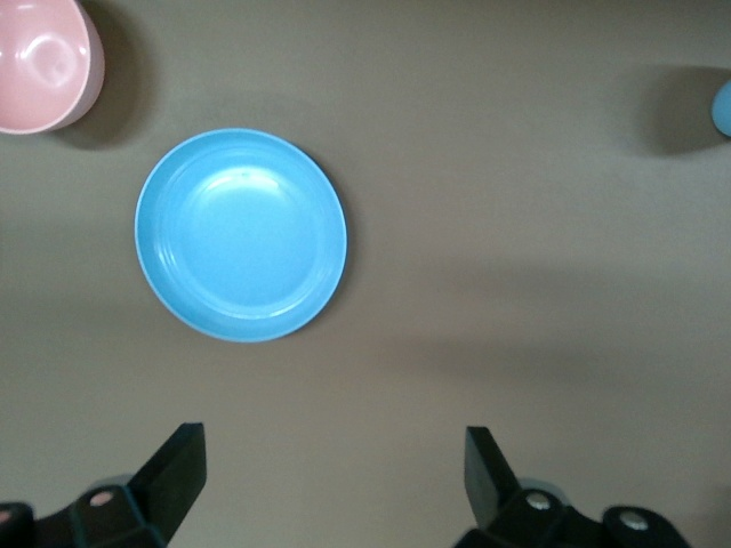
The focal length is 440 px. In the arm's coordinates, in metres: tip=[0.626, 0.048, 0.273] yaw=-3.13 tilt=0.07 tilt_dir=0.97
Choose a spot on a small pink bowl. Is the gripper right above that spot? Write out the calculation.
Small pink bowl: pixel (51, 56)
Spot straight below the gripper: (366, 287)
Gap right in the image ≈ -0.279 m
Gap up in the image ≈ 0.215 m
Image right, in the arm's axes = (cos(yaw), sin(yaw)) = (cos(-3.13), sin(-3.13)) = (-1.000, -0.012)
Image up, in the arm's axes = (-sin(yaw), cos(yaw)) = (0.012, -1.000)
Move = gap right · image right + gap up · image up = -0.279 · (-1.000, -0.012) + 0.215 · (0.012, -1.000) = (0.282, -0.212) m
New position = tip + move = (0.626, 0.048) + (0.282, -0.212) = (0.908, -0.164) m
Length of the move = √(0.282² + (-0.212)²) = 0.353 m
Lined up (within 0.02 m)? 0.353 ≥ 0.02, so no
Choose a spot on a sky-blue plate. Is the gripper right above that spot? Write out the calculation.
Sky-blue plate: pixel (242, 239)
Spot straight below the gripper: (366, 287)
Gap right in the image ≈ -0.118 m
Gap up in the image ≈ 0.049 m
Image right, in the arm's axes = (cos(yaw), sin(yaw)) = (cos(-3.13), sin(-3.13)) = (-1.000, -0.012)
Image up, in the arm's axes = (-sin(yaw), cos(yaw)) = (0.012, -1.000)
Move = gap right · image right + gap up · image up = -0.118 · (-1.000, -0.012) + 0.049 · (0.012, -1.000) = (0.119, -0.048) m
New position = tip + move = (0.626, 0.048) + (0.119, -0.048) = (0.745, 0.000) m
Length of the move = √(0.119² + (-0.048)²) = 0.128 m
Lined up (within 0.02 m)? 0.128 ≥ 0.02, so no
